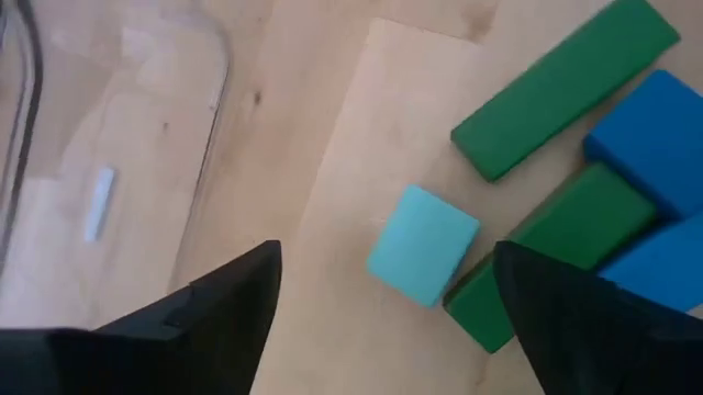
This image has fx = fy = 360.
Prompt: After a 180-degree roll of the camera about its lens axis, is the green bar pictured to the left or right of the small teal block at (423, 244)?
Response: Left.

Prompt: If a person has spotted the green bar, is looking leftward in the picture the right advice for finding the small teal block at (423, 244)?
Response: Yes.

Prompt: If pixels are streamed from the bottom row upward, does the green bar arrive after the small teal block at (423, 244)?
Response: Yes.

Prompt: Suppose another picture is butted against this photo's right edge. Is the blue block at (659, 132) nearer that shared border than the opposite edge?
Response: Yes.

Prompt: Sorting the small teal block at (423, 244) and the green bar by pixel row counted from the top, largest first, which ends up first in the list: the small teal block at (423, 244) or the green bar?
Response: The small teal block.

Prompt: Would the blue block at (659, 132) get closer to the centre if the camera's view shifted left?
Response: No.

